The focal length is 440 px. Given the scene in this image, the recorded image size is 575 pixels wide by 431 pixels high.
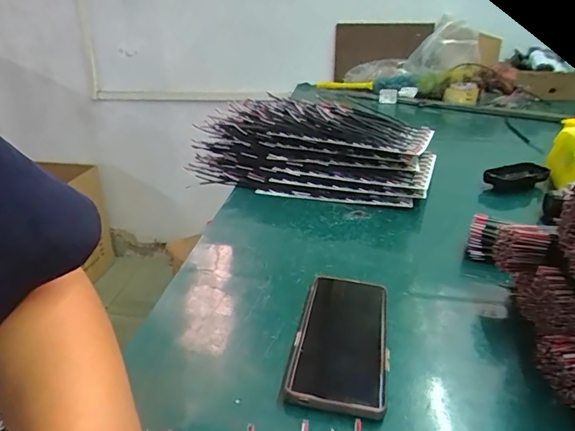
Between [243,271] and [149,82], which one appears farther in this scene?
[149,82]

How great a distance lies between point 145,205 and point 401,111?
1025 mm

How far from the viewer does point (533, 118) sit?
104.3cm

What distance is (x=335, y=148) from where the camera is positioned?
0.670 m

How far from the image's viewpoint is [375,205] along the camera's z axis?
638 mm

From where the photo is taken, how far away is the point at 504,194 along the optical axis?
2.304 ft

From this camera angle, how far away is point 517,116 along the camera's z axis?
104.3cm

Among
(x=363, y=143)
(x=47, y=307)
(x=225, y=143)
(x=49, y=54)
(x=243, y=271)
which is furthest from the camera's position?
(x=49, y=54)

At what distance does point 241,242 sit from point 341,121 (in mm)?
309

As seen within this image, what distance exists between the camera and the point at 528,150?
894mm

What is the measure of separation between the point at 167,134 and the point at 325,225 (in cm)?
106.8

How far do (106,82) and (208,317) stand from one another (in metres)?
1.511

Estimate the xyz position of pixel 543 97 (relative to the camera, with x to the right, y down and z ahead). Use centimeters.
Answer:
(62.8, -28.9, 108.3)

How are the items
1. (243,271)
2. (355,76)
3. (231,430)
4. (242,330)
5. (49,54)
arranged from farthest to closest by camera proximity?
(49,54), (355,76), (243,271), (242,330), (231,430)

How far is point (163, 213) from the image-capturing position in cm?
168.4

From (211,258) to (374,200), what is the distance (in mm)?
265

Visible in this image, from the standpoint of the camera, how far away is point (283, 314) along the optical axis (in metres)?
0.422

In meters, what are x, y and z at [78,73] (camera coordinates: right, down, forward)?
(-0.748, -0.508, 1.578)

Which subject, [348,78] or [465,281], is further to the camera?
[348,78]

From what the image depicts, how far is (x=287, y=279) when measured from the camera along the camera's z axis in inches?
18.99

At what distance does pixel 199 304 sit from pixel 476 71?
0.927m

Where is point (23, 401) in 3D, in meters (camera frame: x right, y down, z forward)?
(-0.134, 0.094, 0.224)

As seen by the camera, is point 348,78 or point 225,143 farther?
point 348,78
